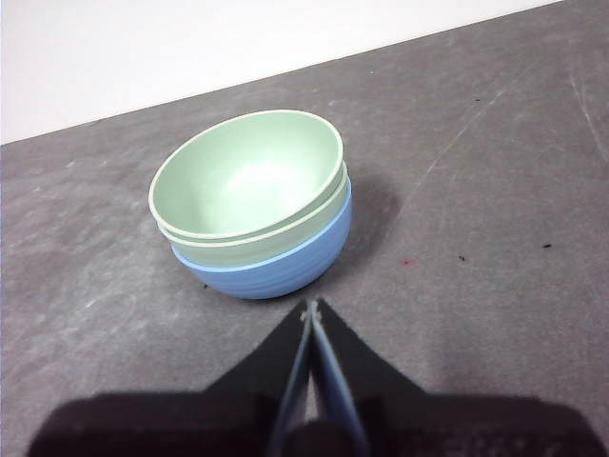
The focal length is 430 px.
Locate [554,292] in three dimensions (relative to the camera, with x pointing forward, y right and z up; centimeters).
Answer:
(25.2, 14.1, -3.8)

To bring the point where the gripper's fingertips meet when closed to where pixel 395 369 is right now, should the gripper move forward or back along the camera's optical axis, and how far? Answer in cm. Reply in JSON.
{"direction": "back", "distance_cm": 4.5}

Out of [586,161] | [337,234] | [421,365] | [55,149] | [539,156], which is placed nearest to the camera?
[421,365]

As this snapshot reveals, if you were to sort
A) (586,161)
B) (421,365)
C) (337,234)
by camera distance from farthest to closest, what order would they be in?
(586,161) > (337,234) > (421,365)

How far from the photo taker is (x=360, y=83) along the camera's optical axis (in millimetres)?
605

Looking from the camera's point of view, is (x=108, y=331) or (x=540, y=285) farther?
(x=108, y=331)

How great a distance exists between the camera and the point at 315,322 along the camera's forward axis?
0.11 metres

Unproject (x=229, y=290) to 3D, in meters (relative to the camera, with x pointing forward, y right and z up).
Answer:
(0.283, -0.054, -0.042)

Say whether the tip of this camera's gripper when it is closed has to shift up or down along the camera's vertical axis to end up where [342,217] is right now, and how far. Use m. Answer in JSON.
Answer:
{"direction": "up", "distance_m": 0.032}

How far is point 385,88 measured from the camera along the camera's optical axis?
566mm

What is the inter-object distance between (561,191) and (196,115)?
54.8cm

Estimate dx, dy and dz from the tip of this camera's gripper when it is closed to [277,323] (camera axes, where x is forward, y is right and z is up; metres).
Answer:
(0.160, -0.024, -0.040)

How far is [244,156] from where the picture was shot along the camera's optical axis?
350 millimetres

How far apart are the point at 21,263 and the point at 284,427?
484 mm

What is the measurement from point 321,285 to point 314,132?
112 mm

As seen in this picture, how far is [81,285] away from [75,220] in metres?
0.14

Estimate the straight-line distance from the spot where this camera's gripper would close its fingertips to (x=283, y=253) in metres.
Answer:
0.13

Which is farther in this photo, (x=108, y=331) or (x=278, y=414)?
(x=108, y=331)

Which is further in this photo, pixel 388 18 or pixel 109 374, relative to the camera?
pixel 388 18

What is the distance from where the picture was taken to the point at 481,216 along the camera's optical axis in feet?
1.05

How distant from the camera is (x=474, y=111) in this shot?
0.45m

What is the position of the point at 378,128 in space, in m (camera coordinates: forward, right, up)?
(0.481, 0.074, 0.111)

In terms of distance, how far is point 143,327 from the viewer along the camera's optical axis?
0.33m

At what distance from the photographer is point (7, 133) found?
870 millimetres

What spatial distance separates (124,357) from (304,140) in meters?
0.20

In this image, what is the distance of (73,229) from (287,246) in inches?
13.60

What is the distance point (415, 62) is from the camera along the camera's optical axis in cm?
60.7
